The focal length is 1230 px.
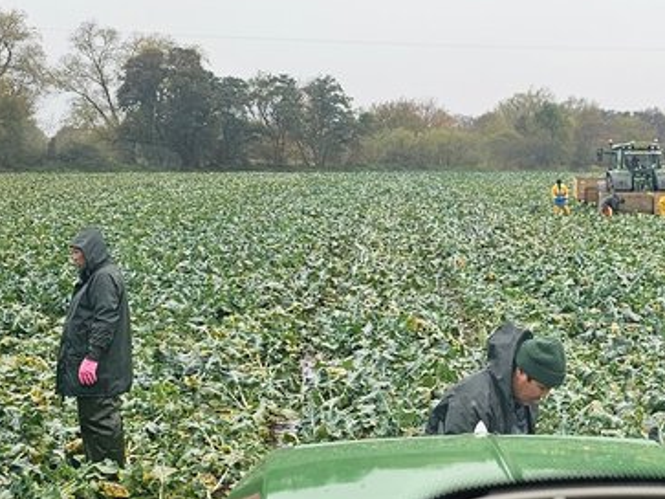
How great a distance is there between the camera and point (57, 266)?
23.1 m

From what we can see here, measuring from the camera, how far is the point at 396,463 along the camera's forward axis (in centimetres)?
340

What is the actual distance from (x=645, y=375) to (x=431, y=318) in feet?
15.0

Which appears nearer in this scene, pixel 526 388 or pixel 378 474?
pixel 378 474

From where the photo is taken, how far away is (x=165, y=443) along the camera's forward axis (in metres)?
10.4

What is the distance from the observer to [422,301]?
18514 millimetres

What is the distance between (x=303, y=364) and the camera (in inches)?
557

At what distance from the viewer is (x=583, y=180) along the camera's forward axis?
3936 centimetres

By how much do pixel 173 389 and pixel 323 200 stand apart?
35983 mm

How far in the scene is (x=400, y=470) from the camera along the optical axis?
3.29 meters

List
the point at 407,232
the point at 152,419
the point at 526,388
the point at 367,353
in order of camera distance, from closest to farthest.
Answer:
the point at 526,388, the point at 152,419, the point at 367,353, the point at 407,232

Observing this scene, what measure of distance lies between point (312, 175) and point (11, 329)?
64538 mm

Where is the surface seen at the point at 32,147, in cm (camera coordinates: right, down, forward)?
(-1814, -625, 8481)

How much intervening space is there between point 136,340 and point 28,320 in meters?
2.08

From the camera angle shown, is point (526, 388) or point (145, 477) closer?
point (526, 388)

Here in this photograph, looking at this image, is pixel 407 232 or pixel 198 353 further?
pixel 407 232

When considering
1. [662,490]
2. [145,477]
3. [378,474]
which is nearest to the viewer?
[662,490]

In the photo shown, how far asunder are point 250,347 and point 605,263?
30.0 feet

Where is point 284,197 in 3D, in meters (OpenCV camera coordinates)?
(-1.67, -2.02, 50.47)

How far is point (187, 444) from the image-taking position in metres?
10.4

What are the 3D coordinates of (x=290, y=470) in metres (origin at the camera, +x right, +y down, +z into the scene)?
(-0.11, 0.63, 3.63)

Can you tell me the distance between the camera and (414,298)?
62.6ft

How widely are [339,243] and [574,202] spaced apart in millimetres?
12328
